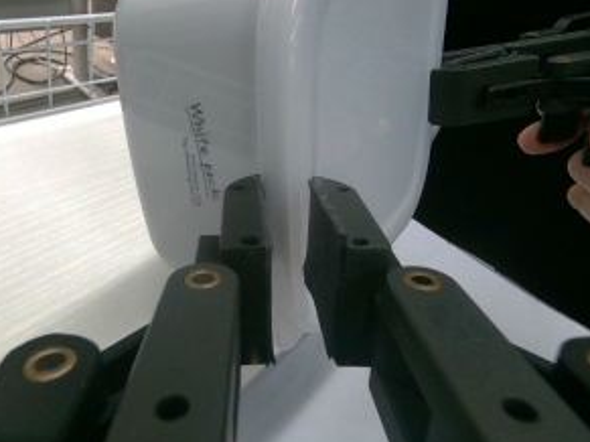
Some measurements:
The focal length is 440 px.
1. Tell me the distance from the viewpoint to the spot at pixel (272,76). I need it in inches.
Maybe 4.6 in.
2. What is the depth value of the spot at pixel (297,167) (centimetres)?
I'd estimate 13.0 cm.
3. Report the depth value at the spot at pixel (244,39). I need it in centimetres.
That's 12.8 cm.
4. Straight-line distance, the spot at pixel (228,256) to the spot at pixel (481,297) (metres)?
approx 0.536 m
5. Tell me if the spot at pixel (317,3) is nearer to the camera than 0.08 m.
no
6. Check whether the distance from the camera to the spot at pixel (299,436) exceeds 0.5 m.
no
